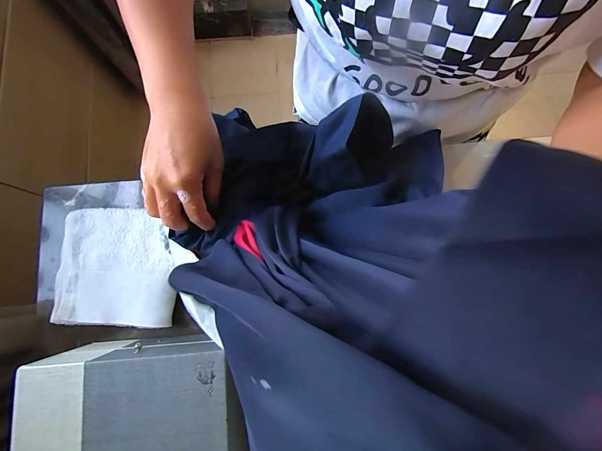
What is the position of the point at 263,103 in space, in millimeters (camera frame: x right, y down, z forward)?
(-159, -515, 1255)

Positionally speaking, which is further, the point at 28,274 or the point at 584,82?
the point at 28,274

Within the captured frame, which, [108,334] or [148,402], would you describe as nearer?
[148,402]

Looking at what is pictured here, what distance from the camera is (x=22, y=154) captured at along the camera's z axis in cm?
74.1

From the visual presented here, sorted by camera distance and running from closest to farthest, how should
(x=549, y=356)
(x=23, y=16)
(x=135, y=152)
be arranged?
(x=549, y=356), (x=23, y=16), (x=135, y=152)

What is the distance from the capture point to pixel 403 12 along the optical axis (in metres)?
0.193

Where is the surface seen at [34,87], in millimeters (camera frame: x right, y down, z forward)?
(-703, -363, 783)

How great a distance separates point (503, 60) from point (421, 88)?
0.323 feet

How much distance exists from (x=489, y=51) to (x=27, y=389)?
0.570m

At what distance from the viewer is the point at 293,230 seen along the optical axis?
22.2 cm

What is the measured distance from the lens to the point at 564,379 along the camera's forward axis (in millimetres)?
61

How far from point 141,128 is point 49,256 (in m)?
0.901

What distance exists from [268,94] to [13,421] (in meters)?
1.231

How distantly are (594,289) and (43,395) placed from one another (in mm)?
507

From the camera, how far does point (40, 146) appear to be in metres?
0.800

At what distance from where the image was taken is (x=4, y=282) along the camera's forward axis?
715mm

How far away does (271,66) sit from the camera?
4.275 feet

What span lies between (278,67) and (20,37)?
33.79 inches

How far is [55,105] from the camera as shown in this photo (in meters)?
0.858

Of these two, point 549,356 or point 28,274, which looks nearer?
point 549,356

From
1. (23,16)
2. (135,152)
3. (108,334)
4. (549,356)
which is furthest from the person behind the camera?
(135,152)

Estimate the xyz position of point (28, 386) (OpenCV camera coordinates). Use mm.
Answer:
(-328, 193, 356)

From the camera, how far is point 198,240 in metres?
0.327
